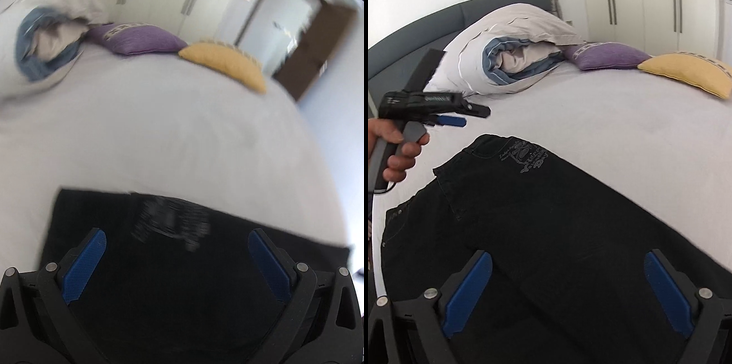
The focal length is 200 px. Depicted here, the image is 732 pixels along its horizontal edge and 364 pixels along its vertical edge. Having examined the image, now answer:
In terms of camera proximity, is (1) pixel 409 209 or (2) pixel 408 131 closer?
(2) pixel 408 131

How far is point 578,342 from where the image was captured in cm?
14.9

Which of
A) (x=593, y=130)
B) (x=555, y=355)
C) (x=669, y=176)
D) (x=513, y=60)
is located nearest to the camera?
(x=555, y=355)

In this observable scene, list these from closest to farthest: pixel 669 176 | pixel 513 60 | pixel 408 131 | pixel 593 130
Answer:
pixel 408 131
pixel 669 176
pixel 593 130
pixel 513 60

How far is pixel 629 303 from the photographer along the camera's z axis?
6.53 inches

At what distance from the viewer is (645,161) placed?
342 mm

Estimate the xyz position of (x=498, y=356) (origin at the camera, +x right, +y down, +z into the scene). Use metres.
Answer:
(-0.061, 0.184, 0.149)

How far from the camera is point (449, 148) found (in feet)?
1.777

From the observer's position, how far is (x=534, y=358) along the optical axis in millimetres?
143

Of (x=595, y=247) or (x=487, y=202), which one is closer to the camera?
(x=595, y=247)

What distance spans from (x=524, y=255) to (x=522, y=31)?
2.900 ft

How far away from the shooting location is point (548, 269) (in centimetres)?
21.2

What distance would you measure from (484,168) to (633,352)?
1.206ft

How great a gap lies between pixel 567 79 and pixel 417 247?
0.762m

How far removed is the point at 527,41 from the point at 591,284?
0.908m

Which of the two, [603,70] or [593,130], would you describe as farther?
[603,70]

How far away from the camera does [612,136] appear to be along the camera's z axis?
1.352ft

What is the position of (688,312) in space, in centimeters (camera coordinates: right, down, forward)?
(5.5, 5.2, 5.4)

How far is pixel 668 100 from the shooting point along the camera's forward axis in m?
0.499

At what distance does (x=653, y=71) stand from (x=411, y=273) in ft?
3.281

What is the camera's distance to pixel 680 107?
0.464 meters

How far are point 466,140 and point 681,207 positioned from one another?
55.8 cm

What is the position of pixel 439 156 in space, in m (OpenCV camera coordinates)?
(-0.327, -0.076, 0.525)
